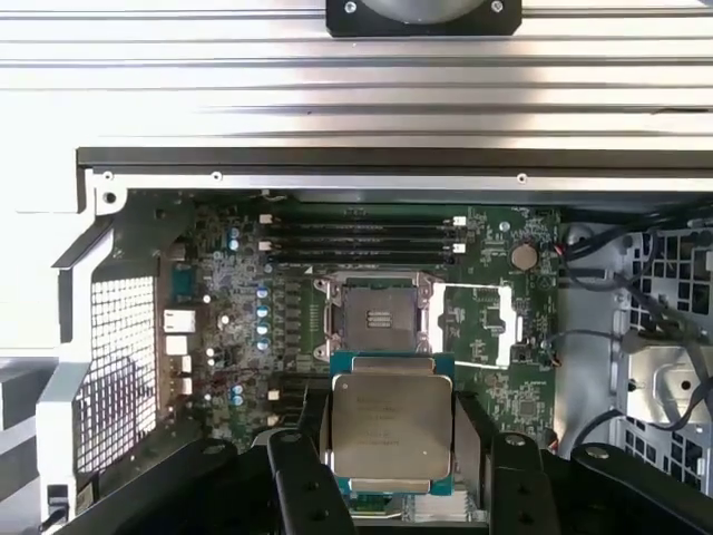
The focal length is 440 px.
Q: please estimate depth for the spot at pixel 255,388
Report lengths in centimeters.
A: approx. 35.5 cm
Q: What is the true 3D distance from the spot at pixel 41,303 to the motherboard near 501,390? Report lengths in centimeters.
A: approx. 39.8 cm
Q: Please verify whether the lens is less than 9.4 cm from the spot at pixel 684,49.
A: no
Q: Please compute the straight-line distance between the spot at pixel 210,125 and the spot at pixel 123,271. Report lengths in centimeters.
A: approx. 12.6 cm
Q: Could you check if the motherboard near 501,390 is closer to the camera than 70 cm?
A: yes
